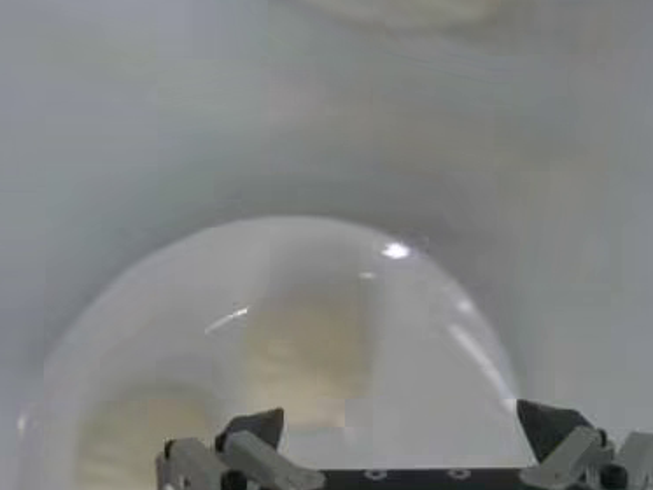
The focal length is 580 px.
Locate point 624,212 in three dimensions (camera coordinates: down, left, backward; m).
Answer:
(-0.025, -0.231, -0.432)

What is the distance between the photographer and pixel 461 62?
40.8cm

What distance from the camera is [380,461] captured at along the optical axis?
1.259 ft

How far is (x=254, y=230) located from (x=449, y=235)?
0.441 feet

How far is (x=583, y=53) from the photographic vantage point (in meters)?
0.427

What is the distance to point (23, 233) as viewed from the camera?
348 millimetres

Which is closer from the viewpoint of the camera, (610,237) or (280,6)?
(280,6)

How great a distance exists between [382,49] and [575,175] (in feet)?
0.559

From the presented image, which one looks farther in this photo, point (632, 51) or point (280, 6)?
point (632, 51)

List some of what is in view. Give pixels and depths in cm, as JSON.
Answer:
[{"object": "plate", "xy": [77, 406], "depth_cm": 34.5}]

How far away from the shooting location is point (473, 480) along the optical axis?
0.156 metres

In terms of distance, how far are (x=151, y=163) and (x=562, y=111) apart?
29.1cm

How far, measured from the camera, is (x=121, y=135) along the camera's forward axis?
361 millimetres

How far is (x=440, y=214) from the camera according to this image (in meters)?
0.401

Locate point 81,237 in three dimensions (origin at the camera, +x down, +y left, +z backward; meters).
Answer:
(-0.004, 0.142, -0.354)

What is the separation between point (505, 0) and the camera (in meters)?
0.415

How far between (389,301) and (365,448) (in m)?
0.101
